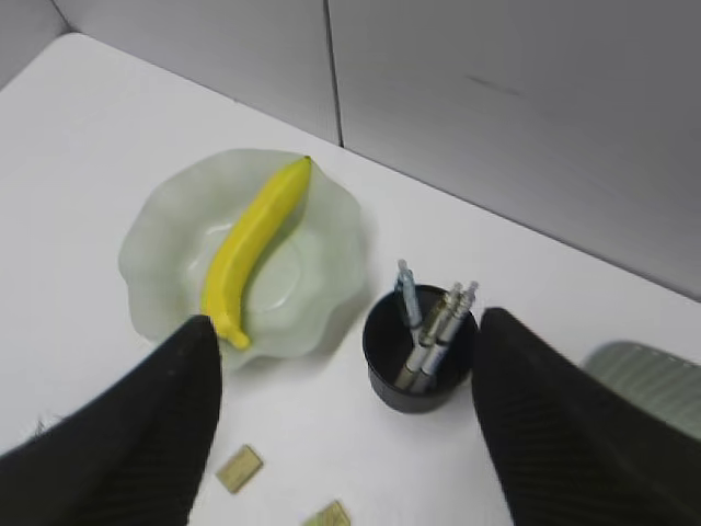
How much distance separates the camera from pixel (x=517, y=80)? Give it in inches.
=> 14.8
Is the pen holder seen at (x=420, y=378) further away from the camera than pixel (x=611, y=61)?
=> yes
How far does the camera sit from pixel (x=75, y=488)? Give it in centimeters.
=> 6.1
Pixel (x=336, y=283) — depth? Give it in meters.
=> 0.493
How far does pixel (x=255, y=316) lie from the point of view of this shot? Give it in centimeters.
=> 50.4
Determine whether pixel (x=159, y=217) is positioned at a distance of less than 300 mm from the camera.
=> no
